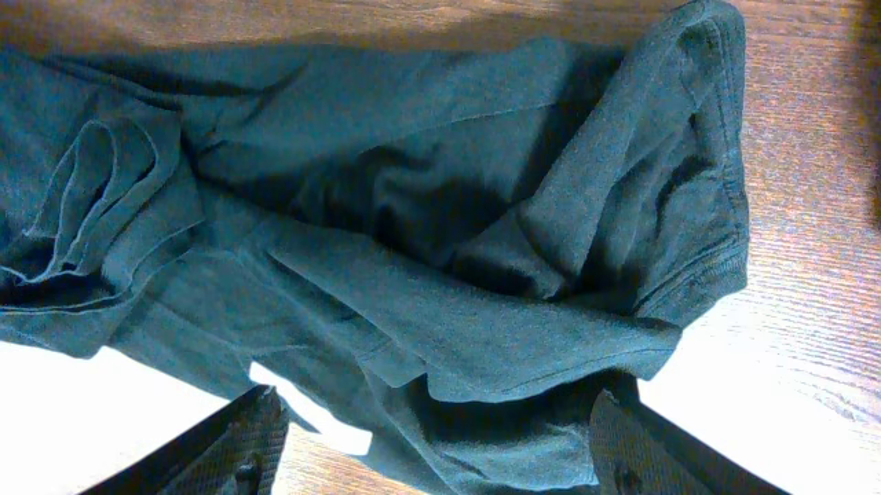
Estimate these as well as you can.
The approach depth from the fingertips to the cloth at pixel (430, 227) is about 12.0 centimeters.
